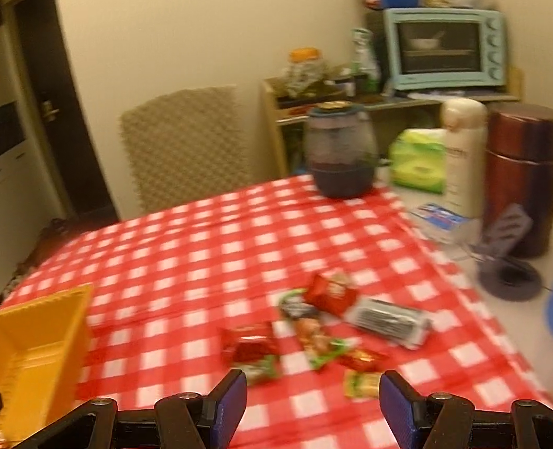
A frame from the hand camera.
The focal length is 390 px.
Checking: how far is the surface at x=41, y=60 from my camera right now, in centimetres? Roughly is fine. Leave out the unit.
272

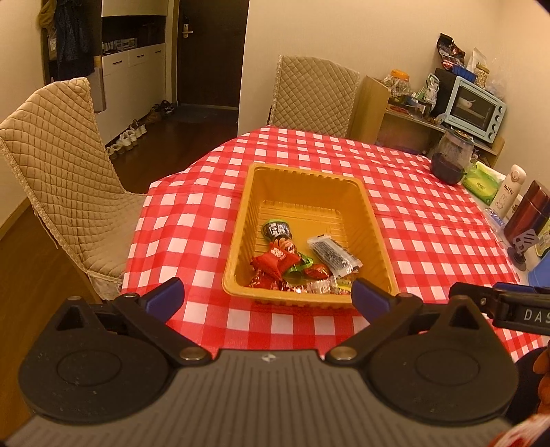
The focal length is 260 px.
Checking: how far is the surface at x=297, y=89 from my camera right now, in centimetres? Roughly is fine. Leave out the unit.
120

